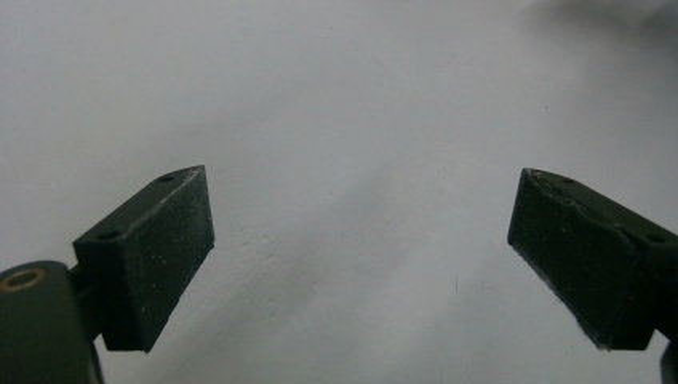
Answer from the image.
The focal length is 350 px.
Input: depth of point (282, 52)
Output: The camera sees point (282, 52) at a depth of 8.1 inches.
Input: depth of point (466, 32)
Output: The camera sees point (466, 32) at a depth of 9.2 inches.
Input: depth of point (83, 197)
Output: The camera sees point (83, 197) at a depth of 6.0 inches.
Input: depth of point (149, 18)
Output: The camera sees point (149, 18) at a depth of 8.0 inches.
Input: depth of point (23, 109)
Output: The camera sees point (23, 109) at a depth of 6.6 inches.
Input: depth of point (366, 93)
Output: The camera sees point (366, 93) at a depth of 7.9 inches.
